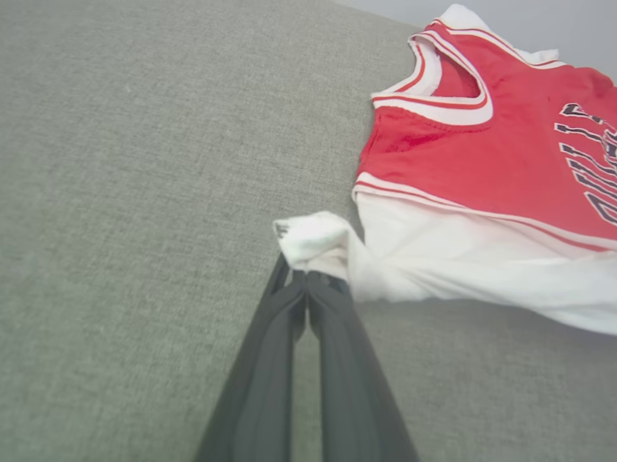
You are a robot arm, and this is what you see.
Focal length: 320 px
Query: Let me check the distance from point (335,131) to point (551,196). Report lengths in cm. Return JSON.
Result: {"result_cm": 15.2}
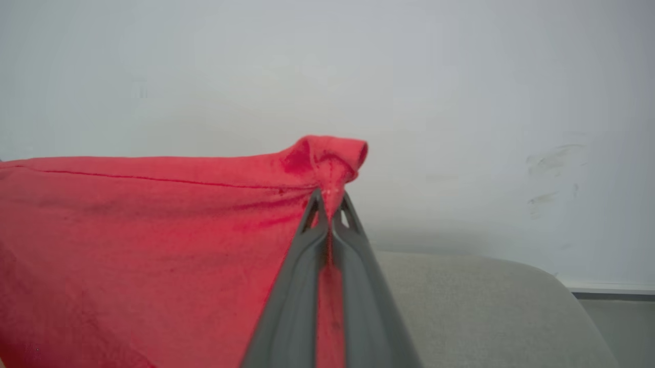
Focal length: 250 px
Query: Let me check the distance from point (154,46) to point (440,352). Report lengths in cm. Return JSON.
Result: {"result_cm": 61.7}
